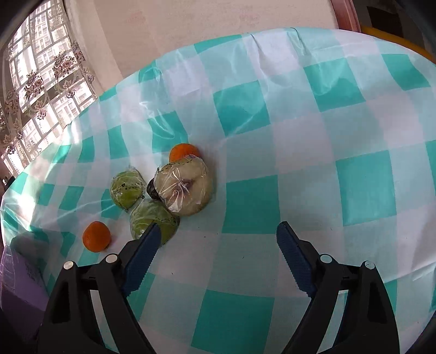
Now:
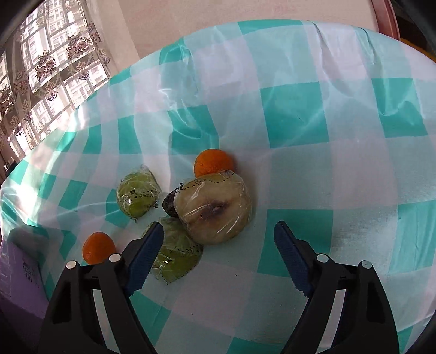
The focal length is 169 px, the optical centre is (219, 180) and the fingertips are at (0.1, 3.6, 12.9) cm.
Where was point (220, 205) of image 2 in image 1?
[188, 182]
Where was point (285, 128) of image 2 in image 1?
[235, 120]
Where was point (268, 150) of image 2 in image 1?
[224, 139]
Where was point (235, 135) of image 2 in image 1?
[199, 132]
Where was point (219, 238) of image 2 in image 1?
[190, 209]
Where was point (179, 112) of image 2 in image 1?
[156, 119]
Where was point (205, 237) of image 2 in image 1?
[179, 209]
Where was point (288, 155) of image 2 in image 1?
[239, 140]
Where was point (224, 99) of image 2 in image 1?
[188, 104]
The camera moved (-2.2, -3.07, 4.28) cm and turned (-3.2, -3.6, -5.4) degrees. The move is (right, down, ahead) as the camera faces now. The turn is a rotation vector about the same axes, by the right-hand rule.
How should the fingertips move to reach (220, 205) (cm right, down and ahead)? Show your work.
Match in image 1: (188, 182)
Lens distortion: small
Without the rotation = (188, 182) rotated by (3.2, 3.6, 5.4) degrees = (199, 170)
Shift in y = 170 - 205 = -35 px
Pixels from centre = 170 - 180 = -10 px
Depth = (focal length · move down - pixels from centre · move ahead) / shift = (169 · (-3.07) - (-10) · 4.28) / (-35) = (-518.83 - (-42.8)) / (-35) = -476.03 / (-35) = 13.6 cm
Right of the camera = (x - centre x) · depth / focal length = (220 - 219) · 13.6 / 169 = 0.1 cm
Down from the camera = (y - centre y) · depth / focal length = (205 - 180) · 13.6 / 169 = 2.0 cm
From the fingertips = (right, down, depth) - fingertips = (0.1, 2.0, 13.6) - (0.1, 3.6, 12.9) = (0.0, -1.6, 0.7) cm
Between the fingers? maybe
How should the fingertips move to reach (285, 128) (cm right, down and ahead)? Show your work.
Match in image 1: (235, 120)
Lens distortion: too large to triangulate
Depth ≈ 13.5 cm
Right of the camera ≈ 5.8 cm
Down from the camera ≈ -4.5 cm
From the fingertips = (right, down, depth) - fingertips = (5.8, -4.5, 13.5) - (0.1, 3.6, 12.9) = (5.7, -8.1, 0.6) cm
Between the fingers? no
